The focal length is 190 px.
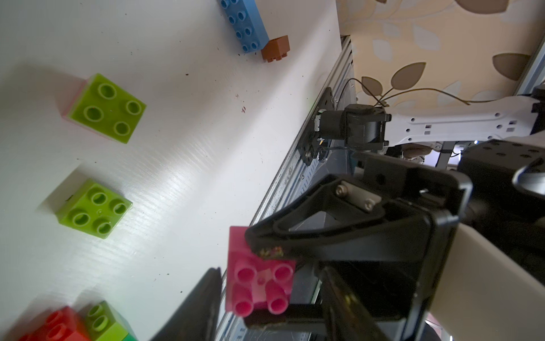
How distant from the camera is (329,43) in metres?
0.47

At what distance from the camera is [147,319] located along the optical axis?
8.09 inches

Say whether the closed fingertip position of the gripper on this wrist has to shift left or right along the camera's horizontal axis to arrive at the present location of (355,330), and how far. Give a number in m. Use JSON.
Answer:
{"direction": "right", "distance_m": 0.026}

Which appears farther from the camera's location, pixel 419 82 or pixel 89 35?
pixel 419 82

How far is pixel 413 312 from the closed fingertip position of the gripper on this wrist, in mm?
77

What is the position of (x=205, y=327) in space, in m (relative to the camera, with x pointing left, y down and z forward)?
(0.027, 0.061, 0.078)

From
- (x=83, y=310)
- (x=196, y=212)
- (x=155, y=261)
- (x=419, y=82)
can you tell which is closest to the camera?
(x=83, y=310)

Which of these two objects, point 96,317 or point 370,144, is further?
point 370,144

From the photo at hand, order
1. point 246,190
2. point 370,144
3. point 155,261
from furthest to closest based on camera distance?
point 370,144 > point 246,190 > point 155,261

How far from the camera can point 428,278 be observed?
0.10 metres

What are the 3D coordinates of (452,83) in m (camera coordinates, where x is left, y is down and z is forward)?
(-0.531, -0.237, 0.557)

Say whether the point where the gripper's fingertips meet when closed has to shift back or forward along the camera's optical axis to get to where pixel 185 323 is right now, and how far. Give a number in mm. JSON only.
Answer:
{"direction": "back", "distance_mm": 34}

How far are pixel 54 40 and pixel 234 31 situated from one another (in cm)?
17.2

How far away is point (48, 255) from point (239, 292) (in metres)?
0.16

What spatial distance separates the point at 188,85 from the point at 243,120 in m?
0.09

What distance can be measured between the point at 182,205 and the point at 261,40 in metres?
0.21

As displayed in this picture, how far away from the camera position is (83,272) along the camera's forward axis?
0.16 meters

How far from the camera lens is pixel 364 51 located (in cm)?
59.4

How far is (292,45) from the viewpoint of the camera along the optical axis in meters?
0.34

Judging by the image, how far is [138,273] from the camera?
0.632 ft

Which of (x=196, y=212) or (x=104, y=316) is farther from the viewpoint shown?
(x=196, y=212)

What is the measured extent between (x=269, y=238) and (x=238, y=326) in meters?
0.33

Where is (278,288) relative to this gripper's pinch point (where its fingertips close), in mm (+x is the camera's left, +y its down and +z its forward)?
(-3, 2, -5)

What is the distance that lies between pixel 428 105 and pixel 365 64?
24.7 centimetres

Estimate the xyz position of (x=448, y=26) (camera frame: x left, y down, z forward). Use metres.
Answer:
(-0.441, -0.335, 0.473)

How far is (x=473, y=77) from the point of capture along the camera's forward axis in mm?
527

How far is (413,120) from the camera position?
14.19 inches
